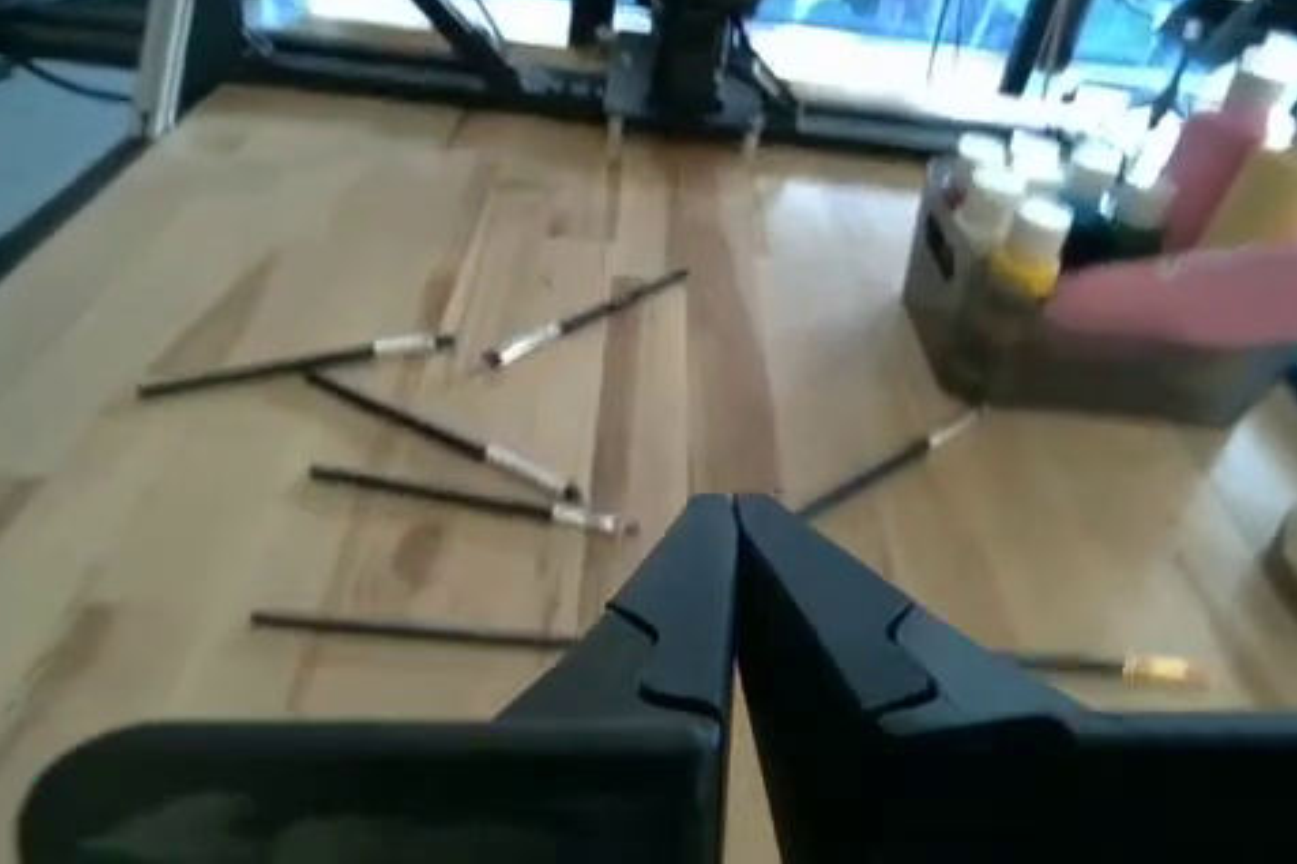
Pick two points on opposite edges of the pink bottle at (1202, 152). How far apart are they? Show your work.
Real size: about 3.5 cm
Edge pixels: (1177, 136), (1236, 175)
Size in pixels = sqrt((1236 - 1177)^2 + (175 - 136)^2) = 71 px
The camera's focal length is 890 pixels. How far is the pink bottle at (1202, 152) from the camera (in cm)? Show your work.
Distance from the camera = focal length * real size / size in pixels = 890 * 3.5 / 71 = 43.9 cm
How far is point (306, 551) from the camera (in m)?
0.343
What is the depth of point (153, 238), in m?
0.497
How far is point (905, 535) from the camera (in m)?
0.392
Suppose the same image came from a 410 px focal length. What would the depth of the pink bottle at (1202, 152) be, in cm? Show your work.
Distance from the camera = focal length * real size / size in pixels = 410 * 3.5 / 71 = 20.2 cm
